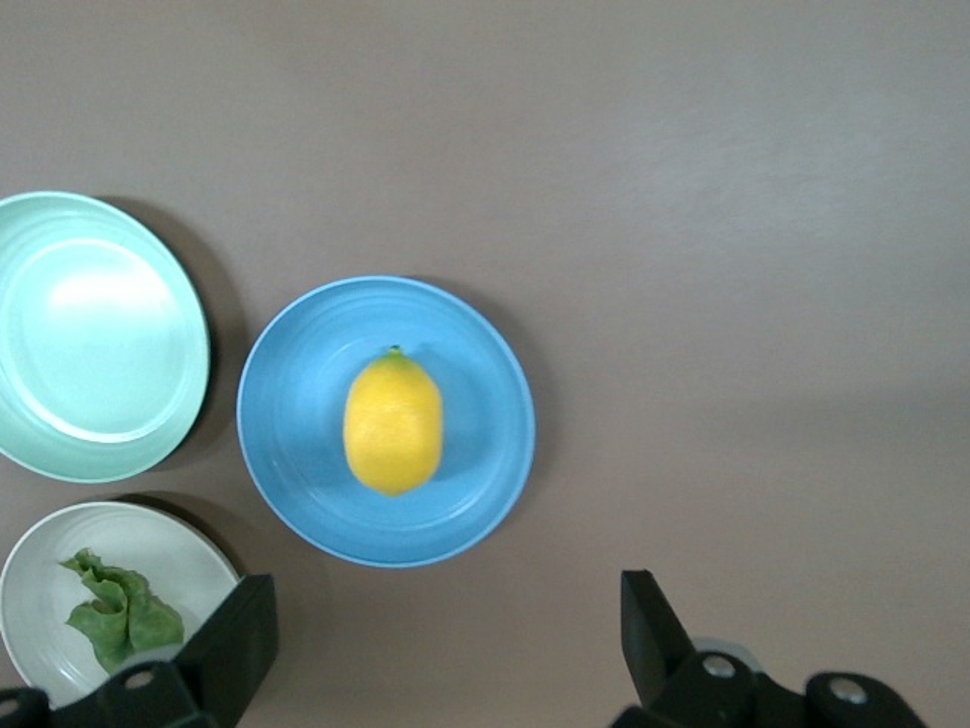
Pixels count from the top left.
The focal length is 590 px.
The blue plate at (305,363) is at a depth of 391 mm.
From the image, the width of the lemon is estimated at 57 mm.
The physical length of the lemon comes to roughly 90 mm.
